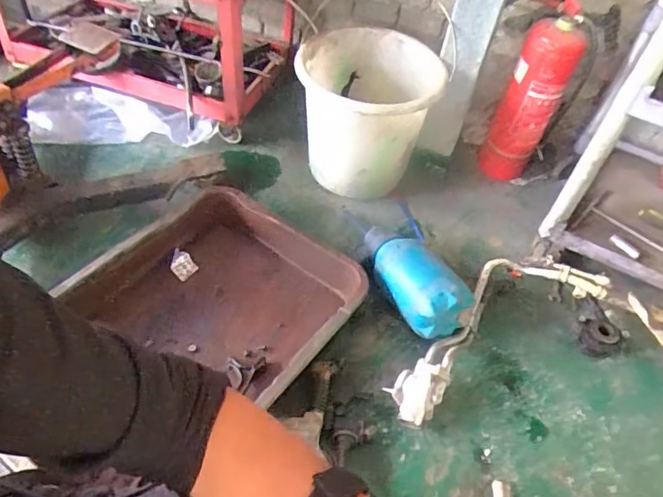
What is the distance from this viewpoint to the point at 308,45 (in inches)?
46.49

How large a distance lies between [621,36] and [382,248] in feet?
2.442

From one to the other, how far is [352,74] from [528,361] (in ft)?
2.536

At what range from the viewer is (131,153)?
50.32 inches

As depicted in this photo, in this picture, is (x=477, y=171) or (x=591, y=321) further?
(x=477, y=171)

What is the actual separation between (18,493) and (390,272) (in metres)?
0.710

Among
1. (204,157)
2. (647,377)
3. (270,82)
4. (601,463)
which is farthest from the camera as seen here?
(270,82)

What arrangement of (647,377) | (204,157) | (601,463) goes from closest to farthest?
(601,463)
(647,377)
(204,157)

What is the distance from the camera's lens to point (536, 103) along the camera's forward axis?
121.3 cm

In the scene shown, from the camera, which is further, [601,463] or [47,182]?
[47,182]

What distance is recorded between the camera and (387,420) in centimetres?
92.6

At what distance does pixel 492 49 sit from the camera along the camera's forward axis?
4.290 feet

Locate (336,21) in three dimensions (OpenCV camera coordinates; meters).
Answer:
(0.013, -0.626, 1.428)

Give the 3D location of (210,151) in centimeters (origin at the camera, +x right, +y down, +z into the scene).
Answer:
(-28.7, -23.0, 123.0)

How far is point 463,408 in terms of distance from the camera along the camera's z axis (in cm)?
97.0

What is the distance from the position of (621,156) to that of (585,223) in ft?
1.020

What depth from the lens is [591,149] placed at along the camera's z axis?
98.5 cm

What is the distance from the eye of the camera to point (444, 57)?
3.874ft

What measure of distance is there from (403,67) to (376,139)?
0.216 m

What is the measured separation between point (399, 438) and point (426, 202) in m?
0.622

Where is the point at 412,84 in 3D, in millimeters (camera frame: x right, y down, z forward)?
(196, -398, 1255)

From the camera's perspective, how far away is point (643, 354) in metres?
1.050

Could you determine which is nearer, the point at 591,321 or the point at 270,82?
the point at 591,321
